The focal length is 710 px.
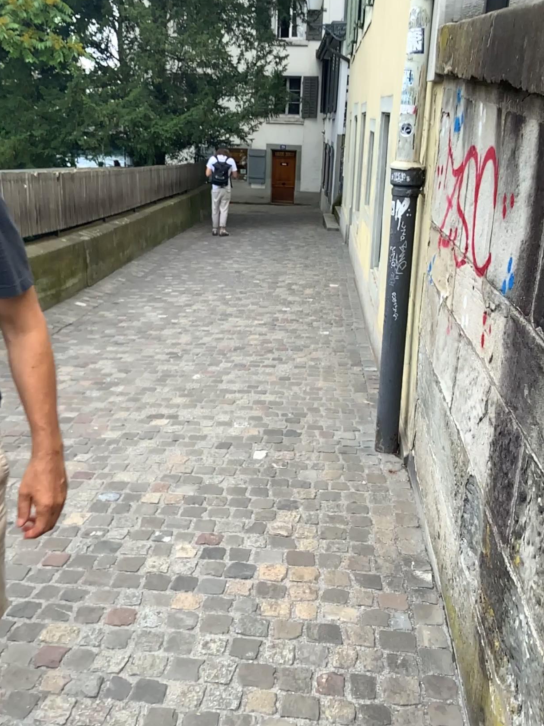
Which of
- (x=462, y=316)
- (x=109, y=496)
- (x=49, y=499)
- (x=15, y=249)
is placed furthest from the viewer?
(x=109, y=496)

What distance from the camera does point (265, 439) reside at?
3619 mm

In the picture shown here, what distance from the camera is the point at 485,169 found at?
1.85 m

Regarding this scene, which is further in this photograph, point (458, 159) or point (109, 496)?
point (109, 496)

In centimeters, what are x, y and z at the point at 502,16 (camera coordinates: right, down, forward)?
(50, -76, 153)

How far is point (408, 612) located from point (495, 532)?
801mm

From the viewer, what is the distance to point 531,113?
4.60ft

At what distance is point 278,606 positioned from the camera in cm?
229

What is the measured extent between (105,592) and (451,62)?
2088 millimetres

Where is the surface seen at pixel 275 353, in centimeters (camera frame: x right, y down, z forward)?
(2, -7, 498)

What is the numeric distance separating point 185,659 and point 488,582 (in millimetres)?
904

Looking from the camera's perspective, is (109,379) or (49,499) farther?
(109,379)

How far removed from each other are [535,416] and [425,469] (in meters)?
1.44

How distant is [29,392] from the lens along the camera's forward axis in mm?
1339

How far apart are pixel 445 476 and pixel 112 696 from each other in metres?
1.24

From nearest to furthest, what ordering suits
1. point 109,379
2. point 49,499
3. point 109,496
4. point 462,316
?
point 49,499, point 462,316, point 109,496, point 109,379

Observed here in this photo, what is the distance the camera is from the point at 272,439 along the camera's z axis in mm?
3622

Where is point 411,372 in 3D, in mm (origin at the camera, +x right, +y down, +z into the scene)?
(602, 42, 3052)

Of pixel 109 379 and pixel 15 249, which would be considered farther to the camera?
pixel 109 379

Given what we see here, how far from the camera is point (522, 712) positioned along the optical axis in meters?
1.26

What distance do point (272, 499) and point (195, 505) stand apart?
32 cm

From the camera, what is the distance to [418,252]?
118 inches

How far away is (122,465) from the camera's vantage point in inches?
131
